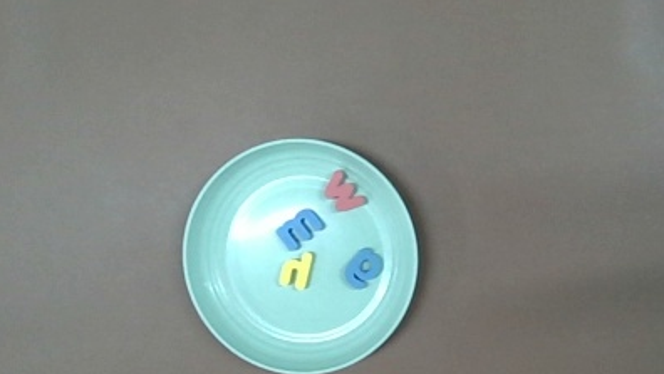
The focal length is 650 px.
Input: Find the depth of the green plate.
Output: Roughly 22 in.
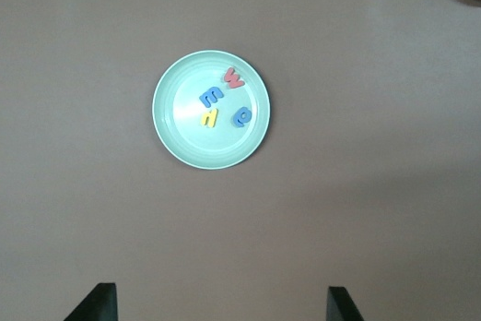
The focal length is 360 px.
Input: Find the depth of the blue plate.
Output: Roughly 25 in.
